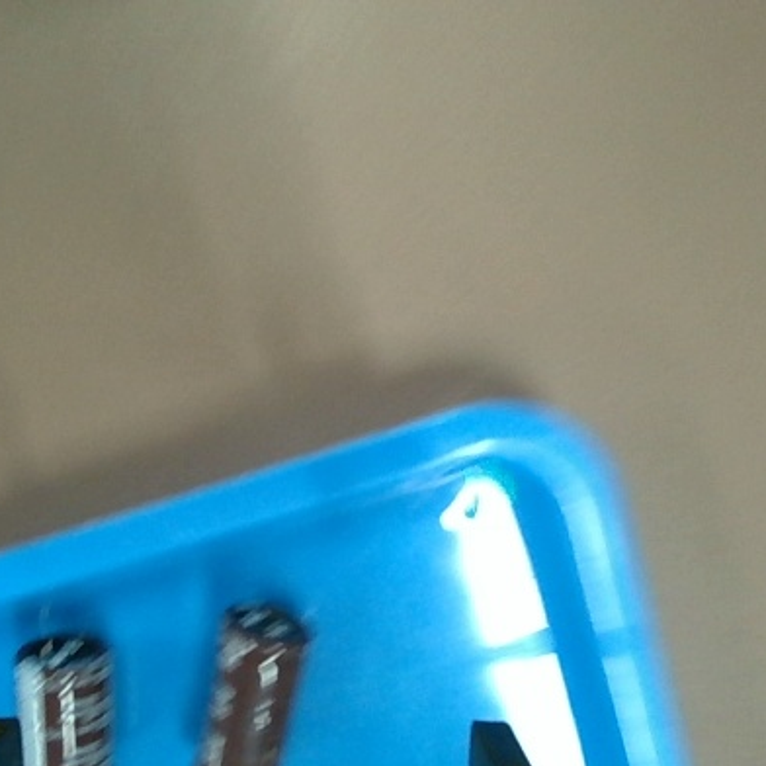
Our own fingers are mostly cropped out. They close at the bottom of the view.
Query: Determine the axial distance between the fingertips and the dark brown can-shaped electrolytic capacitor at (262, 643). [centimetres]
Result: 5.5 centimetres forward.
